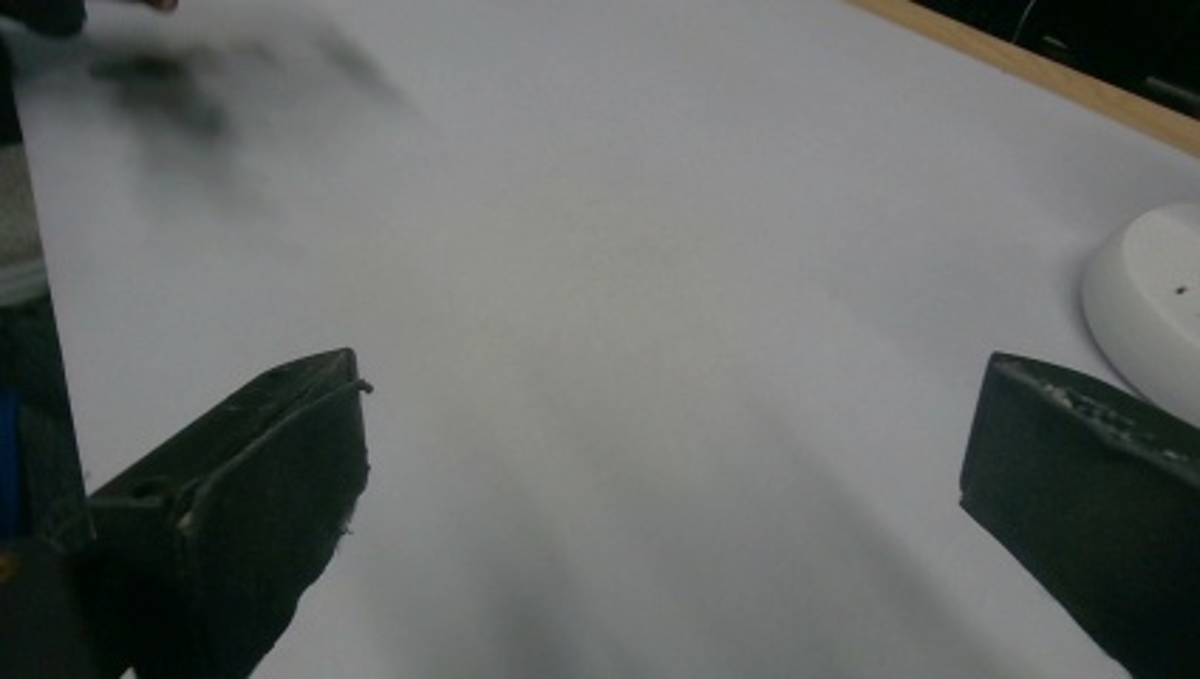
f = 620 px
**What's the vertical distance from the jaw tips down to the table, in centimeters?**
8.5 cm

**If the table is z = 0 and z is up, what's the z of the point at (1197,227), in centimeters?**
2.9 cm

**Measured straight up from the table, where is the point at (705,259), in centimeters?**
0.0 cm

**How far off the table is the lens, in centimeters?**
17.5 cm

